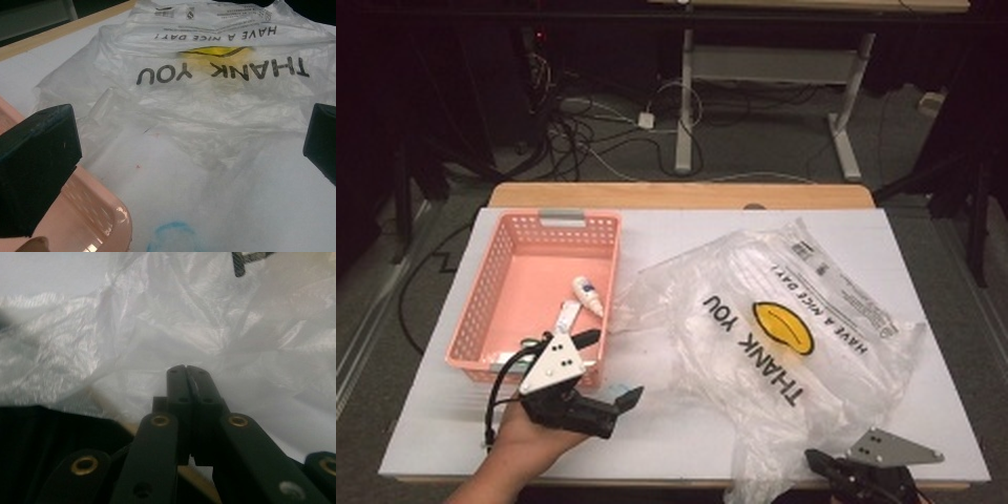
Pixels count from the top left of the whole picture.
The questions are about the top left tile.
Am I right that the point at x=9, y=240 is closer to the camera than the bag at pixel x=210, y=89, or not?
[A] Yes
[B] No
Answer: A
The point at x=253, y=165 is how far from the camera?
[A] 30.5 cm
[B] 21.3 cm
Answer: B
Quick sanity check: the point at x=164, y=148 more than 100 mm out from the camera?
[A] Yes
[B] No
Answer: A
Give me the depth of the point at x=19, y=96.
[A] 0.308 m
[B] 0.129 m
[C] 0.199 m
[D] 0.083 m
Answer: A
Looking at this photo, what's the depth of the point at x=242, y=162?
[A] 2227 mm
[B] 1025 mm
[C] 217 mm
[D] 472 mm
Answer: C
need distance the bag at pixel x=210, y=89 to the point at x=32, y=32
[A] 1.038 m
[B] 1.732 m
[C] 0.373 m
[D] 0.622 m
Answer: B
